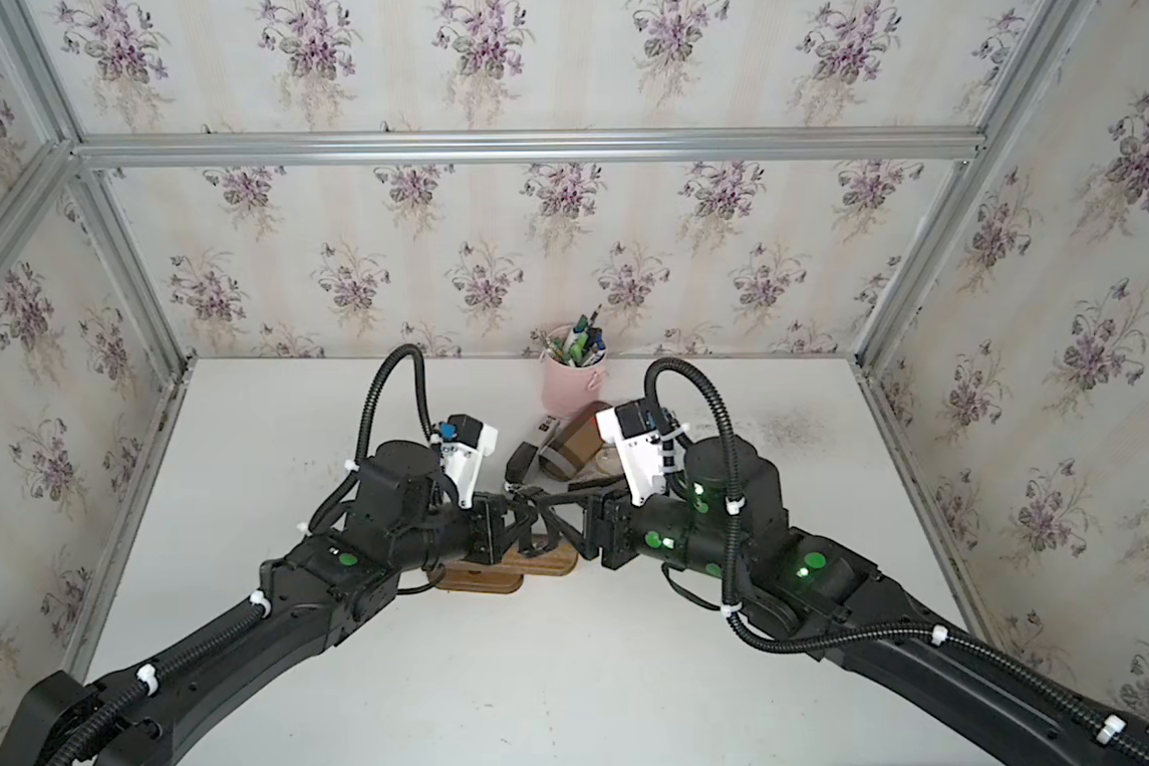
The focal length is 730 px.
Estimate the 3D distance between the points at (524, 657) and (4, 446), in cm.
66.5
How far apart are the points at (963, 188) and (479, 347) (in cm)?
73.5
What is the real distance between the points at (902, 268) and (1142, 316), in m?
0.384
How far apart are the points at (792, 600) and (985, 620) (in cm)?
63.6
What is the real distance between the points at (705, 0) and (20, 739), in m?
0.966
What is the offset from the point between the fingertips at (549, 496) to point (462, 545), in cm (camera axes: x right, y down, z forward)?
-8.5, 4.5, -2.6
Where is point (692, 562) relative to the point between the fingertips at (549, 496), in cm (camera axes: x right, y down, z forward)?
11.3, 4.5, -11.2
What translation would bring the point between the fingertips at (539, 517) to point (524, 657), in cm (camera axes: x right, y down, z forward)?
-1.3, 18.5, 11.3
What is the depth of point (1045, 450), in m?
0.905
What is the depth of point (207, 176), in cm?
100.5
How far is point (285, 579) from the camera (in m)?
0.573
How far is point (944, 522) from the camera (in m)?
1.080
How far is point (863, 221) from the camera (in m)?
1.082
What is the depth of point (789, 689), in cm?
87.8
